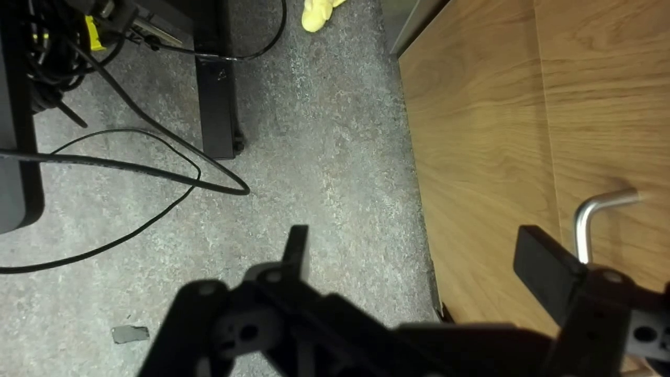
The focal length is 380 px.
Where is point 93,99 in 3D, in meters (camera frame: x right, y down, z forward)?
(-0.552, -0.203, 0.872)

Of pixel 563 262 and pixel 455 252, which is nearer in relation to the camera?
pixel 563 262

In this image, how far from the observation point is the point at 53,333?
985 millimetres

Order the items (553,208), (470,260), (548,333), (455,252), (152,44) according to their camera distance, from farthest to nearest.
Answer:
(152,44) > (455,252) > (470,260) > (548,333) > (553,208)

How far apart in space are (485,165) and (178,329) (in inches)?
14.52

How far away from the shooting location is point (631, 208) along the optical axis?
0.666 ft

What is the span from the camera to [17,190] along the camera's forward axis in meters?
0.209

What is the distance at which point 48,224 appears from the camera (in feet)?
3.067

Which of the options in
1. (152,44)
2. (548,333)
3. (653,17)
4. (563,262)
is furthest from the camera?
(152,44)

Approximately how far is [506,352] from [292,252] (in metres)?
0.071

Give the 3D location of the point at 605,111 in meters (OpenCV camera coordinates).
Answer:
(0.146, -0.042, 0.208)

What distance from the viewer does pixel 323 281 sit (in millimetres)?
934

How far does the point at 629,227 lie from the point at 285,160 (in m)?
0.738

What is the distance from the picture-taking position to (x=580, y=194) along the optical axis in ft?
0.800

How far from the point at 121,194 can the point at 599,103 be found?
0.960 metres

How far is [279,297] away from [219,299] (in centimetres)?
1.6

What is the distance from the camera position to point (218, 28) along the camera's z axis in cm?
80.0

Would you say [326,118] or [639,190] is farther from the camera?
[326,118]

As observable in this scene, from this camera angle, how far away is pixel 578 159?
24.0cm

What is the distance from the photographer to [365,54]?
2.789ft

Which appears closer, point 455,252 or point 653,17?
point 653,17

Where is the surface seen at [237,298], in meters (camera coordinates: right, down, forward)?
(-0.029, 0.032, 0.113)

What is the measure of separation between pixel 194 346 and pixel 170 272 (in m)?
0.946
